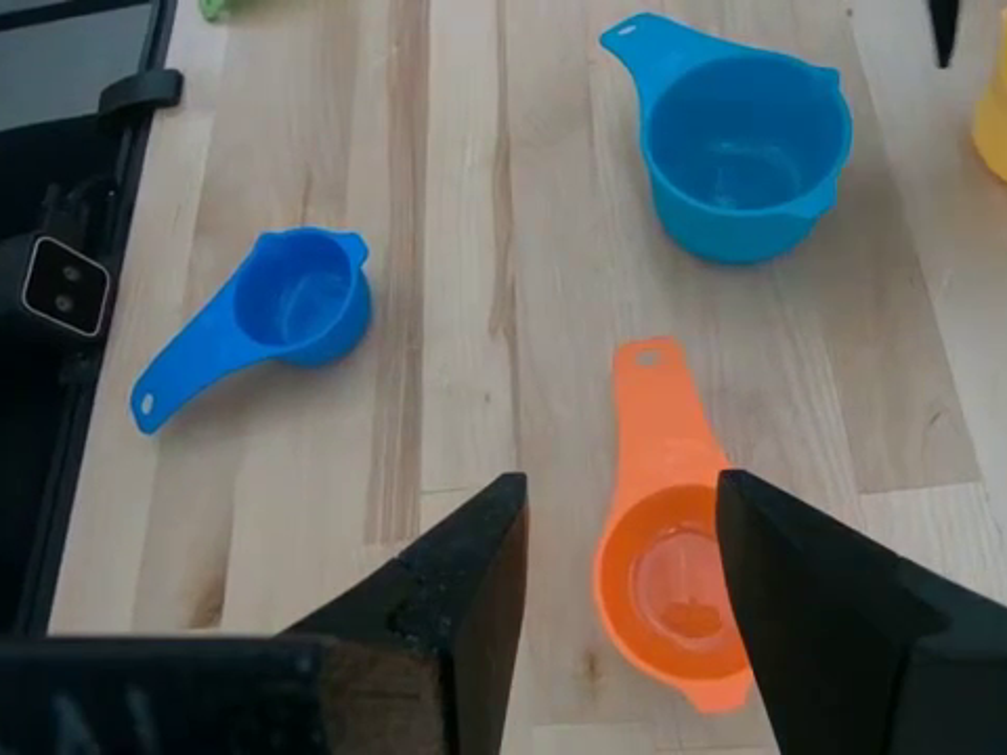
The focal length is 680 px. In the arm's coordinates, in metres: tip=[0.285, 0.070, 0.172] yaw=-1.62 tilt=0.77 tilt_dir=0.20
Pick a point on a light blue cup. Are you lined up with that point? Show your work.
Light blue cup: pixel (745, 114)
Where the gripper would land if lowered straight down: (682, 588)
Gap right in the image ≈ 0.044 m
Gap up in the image ≈ 0.207 m
Image right, in the arm's axes = (cos(yaw), sin(yaw)) = (cos(-1.62), sin(-1.62)) = (-0.049, -0.999)
Image up, in the arm's axes = (-sin(yaw), cos(yaw)) = (0.999, -0.049)
Move = gap right × image right + gap up × image up = 0.044 × (-0.049, -0.999) + 0.207 × (0.999, -0.049) = (0.205, -0.054) m
Goal = tip + move = (0.285, 0.070) + (0.205, -0.054) = (0.490, 0.016) m
Distance to move = √(0.205² + (-0.054)²) = 0.212 m
Lined up (within 0.02 m)? 0.212 ≥ 0.02, so no
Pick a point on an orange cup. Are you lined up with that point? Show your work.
Orange cup: pixel (661, 596)
Where the gripper would land if lowered straight down: (682, 588)
Gap right in the image ≈ -0.008 m
Gap up in the image ≈ -0.002 m
Image right, in the arm's axes = (cos(yaw), sin(yaw)) = (cos(-1.62), sin(-1.62)) = (-0.049, -0.999)
Image up, in the arm's axes = (-sin(yaw), cos(yaw)) = (0.999, -0.049)
Move = gap right × image right + gap up × image up = -0.008 × (-0.049, -0.999) + (-0.002) × (0.999, -0.049) = (-0.002, 0.008) m
Goal = tip + move = (0.285, 0.070) + (-0.002, 0.008) = (0.283, 0.078) m
Distance to move = √((-0.002)² + 0.008²) = 0.008 m
Lined up (within 0.02 m)? 0.008 < 0.02, so yes
